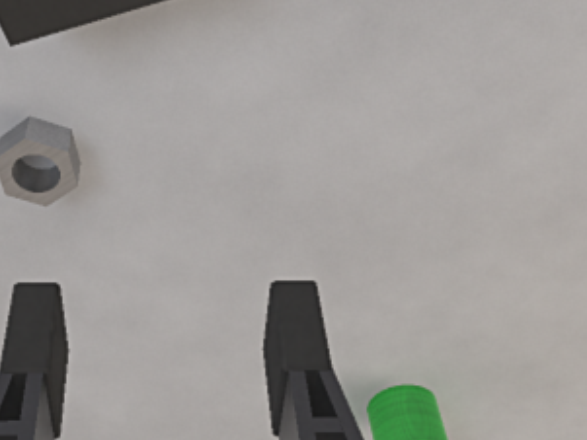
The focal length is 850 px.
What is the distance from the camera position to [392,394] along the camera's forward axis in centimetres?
39.3

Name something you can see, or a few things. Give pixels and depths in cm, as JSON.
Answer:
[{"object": "nut", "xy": [30, 176], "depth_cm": 28.9}, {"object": "cylinder", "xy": [408, 433], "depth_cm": 37.7}]

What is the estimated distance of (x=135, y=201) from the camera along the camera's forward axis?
0.309m

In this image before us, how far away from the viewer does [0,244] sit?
0.315 metres

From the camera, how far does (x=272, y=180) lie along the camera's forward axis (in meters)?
0.310

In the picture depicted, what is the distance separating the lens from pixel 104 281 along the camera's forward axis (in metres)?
0.334
